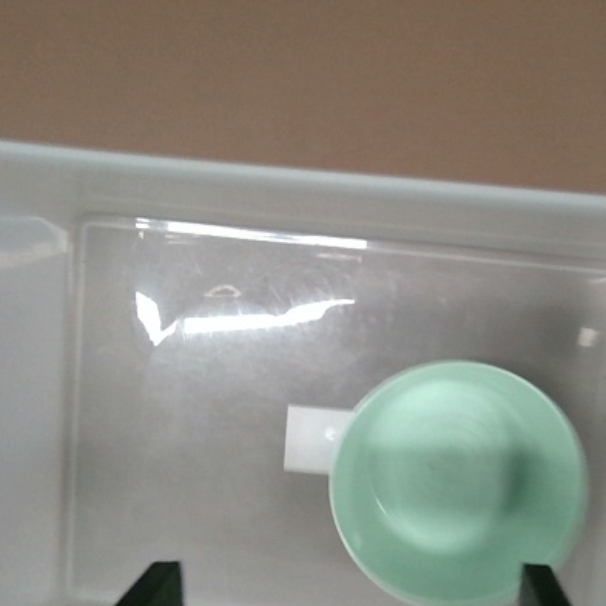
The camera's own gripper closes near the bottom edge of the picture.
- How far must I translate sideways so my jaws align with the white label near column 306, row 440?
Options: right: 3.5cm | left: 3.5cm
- left: 3.5cm
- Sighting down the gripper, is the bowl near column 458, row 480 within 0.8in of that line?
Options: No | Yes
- No
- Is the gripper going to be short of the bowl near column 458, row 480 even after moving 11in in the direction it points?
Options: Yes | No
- No
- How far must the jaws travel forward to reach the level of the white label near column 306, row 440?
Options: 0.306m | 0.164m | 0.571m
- 0.164m
